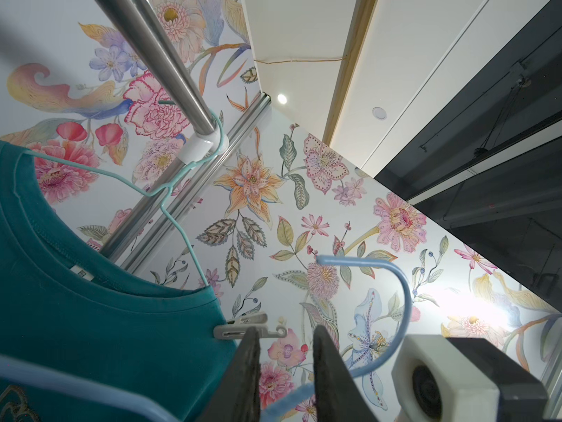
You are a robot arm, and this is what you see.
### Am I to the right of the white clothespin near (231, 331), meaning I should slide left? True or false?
true

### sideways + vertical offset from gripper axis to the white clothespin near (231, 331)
left 0.059 m / down 0.134 m

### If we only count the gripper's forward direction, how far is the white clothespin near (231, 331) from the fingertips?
approximately 0.103 m

